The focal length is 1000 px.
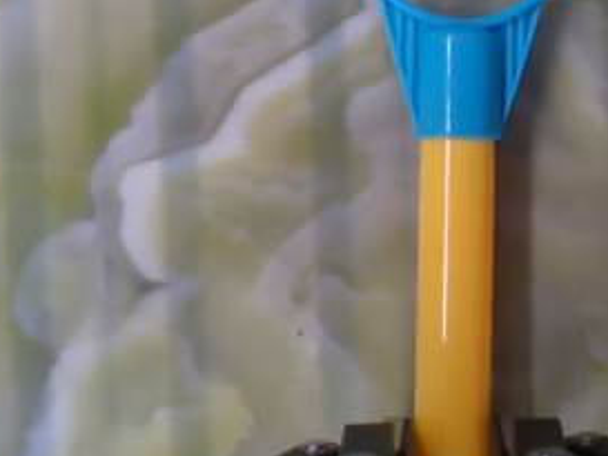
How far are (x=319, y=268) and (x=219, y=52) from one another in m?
0.064

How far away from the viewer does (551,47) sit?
0.262m

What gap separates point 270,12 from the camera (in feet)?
0.888

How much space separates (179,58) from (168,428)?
9.8 centimetres

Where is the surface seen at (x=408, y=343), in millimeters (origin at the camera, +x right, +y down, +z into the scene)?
(28, 31, 273)

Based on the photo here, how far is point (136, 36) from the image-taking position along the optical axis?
0.904ft

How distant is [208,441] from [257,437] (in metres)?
0.013

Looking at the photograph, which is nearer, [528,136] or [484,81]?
[484,81]

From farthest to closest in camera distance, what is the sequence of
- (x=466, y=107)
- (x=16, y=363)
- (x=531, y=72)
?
(x=16, y=363) > (x=531, y=72) > (x=466, y=107)

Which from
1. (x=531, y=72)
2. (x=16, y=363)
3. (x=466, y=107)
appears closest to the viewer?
(x=466, y=107)

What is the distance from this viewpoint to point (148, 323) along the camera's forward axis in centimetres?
28.1

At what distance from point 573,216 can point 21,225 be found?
0.147 m

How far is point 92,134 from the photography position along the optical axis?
10.98 inches

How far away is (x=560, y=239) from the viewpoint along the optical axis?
26.6 centimetres

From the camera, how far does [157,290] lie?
0.918 feet

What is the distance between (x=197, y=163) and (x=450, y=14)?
0.258ft

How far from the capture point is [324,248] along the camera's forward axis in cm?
27.3

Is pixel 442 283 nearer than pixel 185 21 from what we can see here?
Yes

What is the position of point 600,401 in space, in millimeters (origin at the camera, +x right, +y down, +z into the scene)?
(80, 47, 267)

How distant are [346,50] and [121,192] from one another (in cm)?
7.1

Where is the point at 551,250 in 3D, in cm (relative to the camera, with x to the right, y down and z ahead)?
(6.6, 0.6, 26.6)

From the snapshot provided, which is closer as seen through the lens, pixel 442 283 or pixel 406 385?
pixel 442 283

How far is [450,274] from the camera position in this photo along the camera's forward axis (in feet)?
0.719
